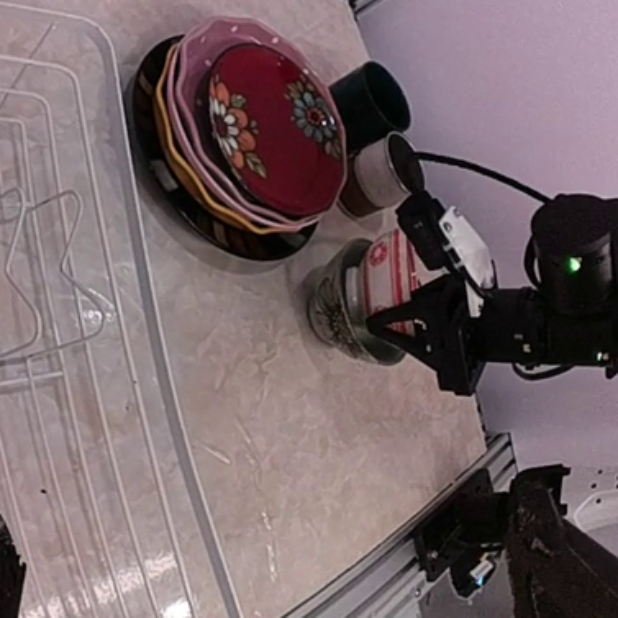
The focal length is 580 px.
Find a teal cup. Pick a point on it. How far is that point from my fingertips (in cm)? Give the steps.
Where the fingertips would meet: at (259, 544), depth: about 9.4 cm
Teal cup: at (371, 99), depth: about 58.8 cm
Forward = object depth - fingertip depth = 58.8 - 9.4 = 49.4 cm
Right of the fingertips: about 12.4 cm
Down from the fingertips: about -21.8 cm
Total distance = sqrt(forward^2 + right^2 + down^2) = sqrt(49.4^2 + 12.4^2 + (-21.8)^2) = 55.4 cm
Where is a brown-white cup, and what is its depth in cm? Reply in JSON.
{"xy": [382, 171], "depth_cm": 58.8}
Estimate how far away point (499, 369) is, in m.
0.803
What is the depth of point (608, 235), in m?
0.312
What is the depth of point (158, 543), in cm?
36.3
